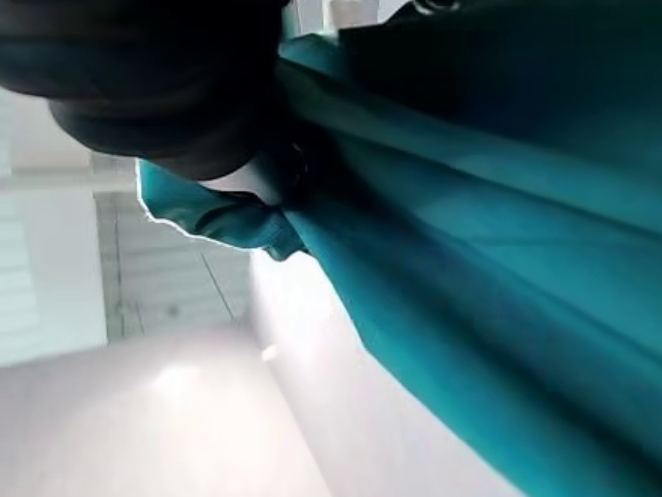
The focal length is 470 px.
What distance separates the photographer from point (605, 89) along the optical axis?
0.310 ft

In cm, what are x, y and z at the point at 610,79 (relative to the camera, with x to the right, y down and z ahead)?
(5.5, -3.3, 9.4)

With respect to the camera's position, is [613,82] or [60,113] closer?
[60,113]

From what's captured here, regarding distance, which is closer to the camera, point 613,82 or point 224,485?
point 613,82

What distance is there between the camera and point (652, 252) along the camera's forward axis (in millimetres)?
87

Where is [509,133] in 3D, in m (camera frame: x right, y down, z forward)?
(0.036, -0.024, 0.097)

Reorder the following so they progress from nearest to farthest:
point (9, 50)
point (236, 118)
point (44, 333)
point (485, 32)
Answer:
point (9, 50) → point (236, 118) → point (485, 32) → point (44, 333)

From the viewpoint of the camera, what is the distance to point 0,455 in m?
0.939

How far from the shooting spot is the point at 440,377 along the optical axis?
96mm

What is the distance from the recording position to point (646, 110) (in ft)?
0.309

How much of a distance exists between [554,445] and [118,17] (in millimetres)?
93

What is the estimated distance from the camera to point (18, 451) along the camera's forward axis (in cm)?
95.1

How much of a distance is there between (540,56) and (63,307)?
5.896 feet

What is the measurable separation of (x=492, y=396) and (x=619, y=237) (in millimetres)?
38

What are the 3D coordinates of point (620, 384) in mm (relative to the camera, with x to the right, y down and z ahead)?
(50, 24, 83)

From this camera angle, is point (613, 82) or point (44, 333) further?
point (44, 333)

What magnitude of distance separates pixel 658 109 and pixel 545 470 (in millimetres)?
72

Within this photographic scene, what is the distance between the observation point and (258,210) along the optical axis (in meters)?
0.114

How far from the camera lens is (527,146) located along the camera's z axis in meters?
0.095

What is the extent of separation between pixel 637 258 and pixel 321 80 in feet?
0.239

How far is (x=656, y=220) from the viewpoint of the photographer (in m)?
0.087

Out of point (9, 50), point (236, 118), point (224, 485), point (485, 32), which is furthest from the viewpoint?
point (224, 485)
